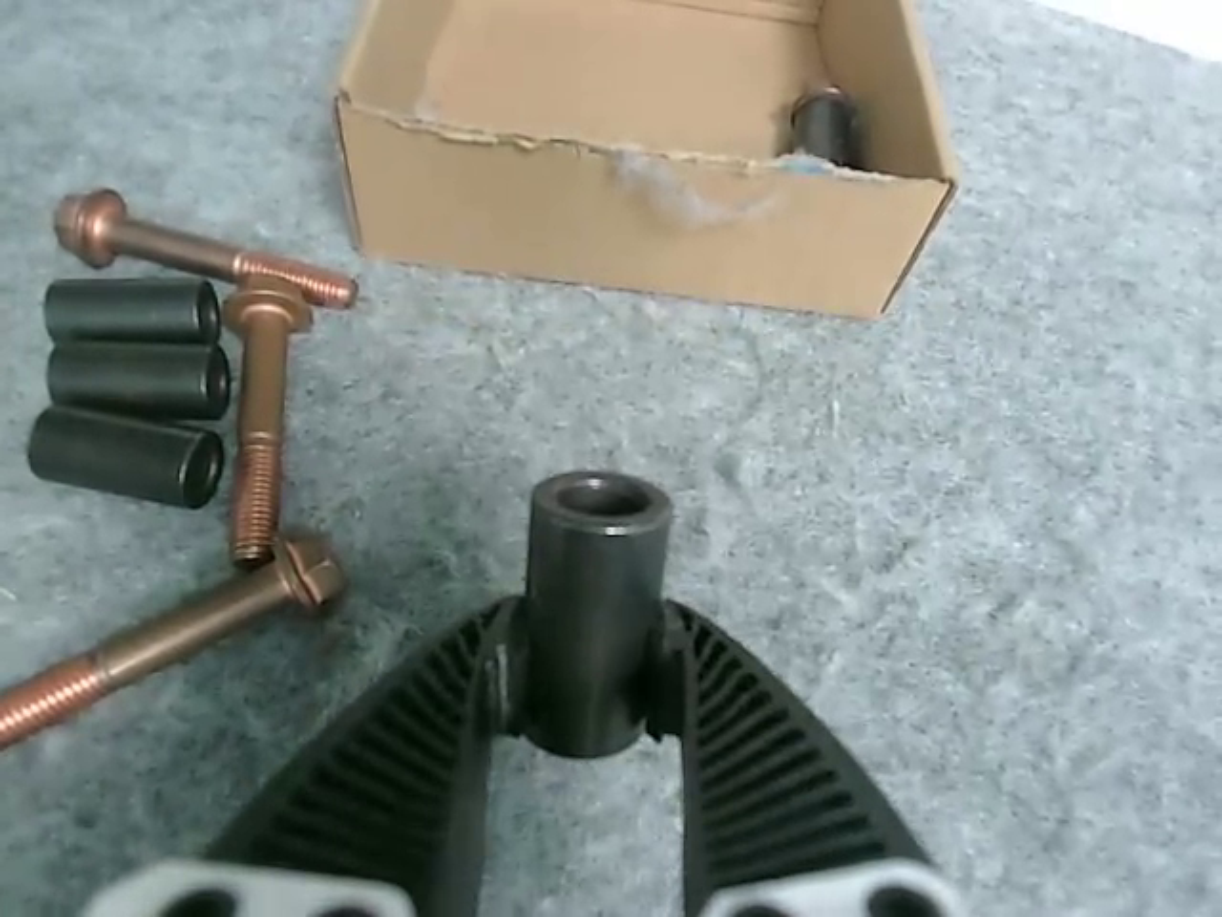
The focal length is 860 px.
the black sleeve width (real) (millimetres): 18
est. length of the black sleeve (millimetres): 41
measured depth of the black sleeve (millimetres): 113
